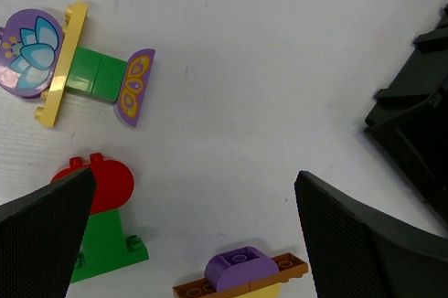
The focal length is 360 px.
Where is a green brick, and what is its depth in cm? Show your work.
Position in the image: (85, 65)
Edge pixels: (77, 90), (90, 50)
Apparent size = √((90 − 77)² + (90 − 50)²) = 42 px
True size ≈ 3.2 cm
Distance from the camera = focal length × true size ÷ apparent size = 360 × 3.2 ÷ 42 = 27.4 cm
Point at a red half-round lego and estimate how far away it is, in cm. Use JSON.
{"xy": [113, 177], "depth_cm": 27.5}
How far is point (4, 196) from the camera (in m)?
0.277
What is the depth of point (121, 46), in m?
0.305
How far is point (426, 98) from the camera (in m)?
0.340
